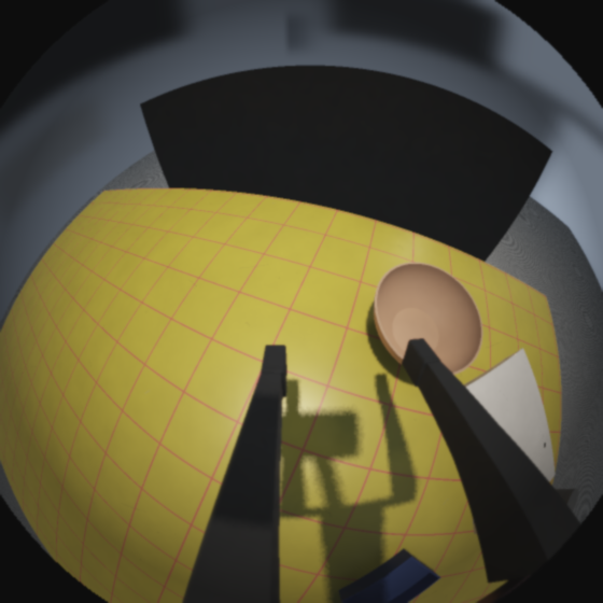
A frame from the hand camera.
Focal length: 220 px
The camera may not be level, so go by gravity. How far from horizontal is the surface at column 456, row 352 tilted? 50°
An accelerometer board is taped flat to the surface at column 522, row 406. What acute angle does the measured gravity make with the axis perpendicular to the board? 0°
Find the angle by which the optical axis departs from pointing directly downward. 32°
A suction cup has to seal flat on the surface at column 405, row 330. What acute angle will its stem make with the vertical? 0°
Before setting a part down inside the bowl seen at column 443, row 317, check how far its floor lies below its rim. 3.9 centimeters
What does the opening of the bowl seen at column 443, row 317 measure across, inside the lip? 10.8 centimeters
